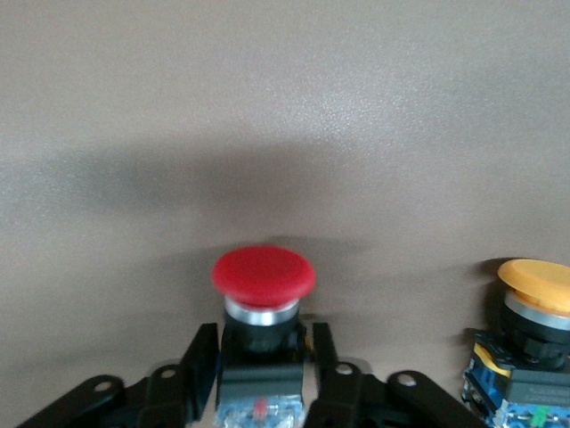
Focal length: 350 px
**Please give distance of the point at x=98, y=352 from the point at x=542, y=125. Report lengths in mm. Roughly is fine. Format: JSON**
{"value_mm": 225}

**Give the pixel coordinates of the yellow-capped button. Format: JSON**
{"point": [533, 287]}

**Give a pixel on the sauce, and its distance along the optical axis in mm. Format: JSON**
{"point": null, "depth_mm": null}

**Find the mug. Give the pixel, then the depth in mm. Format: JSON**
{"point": null, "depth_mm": null}

